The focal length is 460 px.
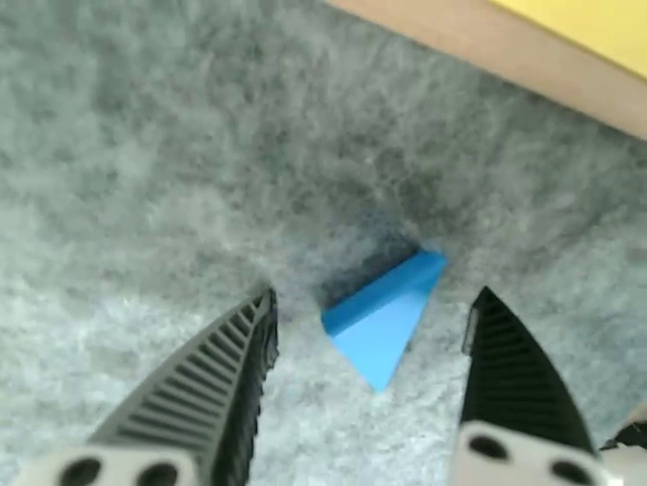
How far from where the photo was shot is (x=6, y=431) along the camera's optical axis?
119 millimetres

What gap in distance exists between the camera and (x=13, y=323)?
103 millimetres

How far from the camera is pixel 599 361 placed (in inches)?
6.53

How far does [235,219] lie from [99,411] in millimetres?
68

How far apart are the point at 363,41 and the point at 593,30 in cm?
4.4

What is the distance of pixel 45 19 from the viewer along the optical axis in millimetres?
74

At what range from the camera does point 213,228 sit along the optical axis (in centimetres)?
10.1

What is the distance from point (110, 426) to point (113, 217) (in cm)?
4.1

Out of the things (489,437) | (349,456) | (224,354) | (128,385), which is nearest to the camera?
(489,437)

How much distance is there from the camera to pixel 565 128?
0.108 meters

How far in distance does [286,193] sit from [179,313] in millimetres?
40

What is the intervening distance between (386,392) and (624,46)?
11.0 cm

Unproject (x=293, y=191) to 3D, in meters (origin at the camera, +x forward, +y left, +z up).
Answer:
(0.101, 0.007, 0.012)

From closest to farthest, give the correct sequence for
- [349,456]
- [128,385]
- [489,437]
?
1. [489,437]
2. [128,385]
3. [349,456]

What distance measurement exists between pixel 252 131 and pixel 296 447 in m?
0.107

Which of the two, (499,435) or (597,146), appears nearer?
(499,435)

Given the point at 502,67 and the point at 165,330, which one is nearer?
the point at 502,67

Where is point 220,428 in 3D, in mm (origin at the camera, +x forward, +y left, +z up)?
(80, 18, -32)

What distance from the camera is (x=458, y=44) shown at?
0.278ft

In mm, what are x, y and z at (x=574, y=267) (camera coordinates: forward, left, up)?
(135, -74, -7)

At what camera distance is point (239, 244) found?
0.105 m

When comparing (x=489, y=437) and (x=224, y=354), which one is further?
(x=224, y=354)

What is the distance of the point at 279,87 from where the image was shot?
88 mm
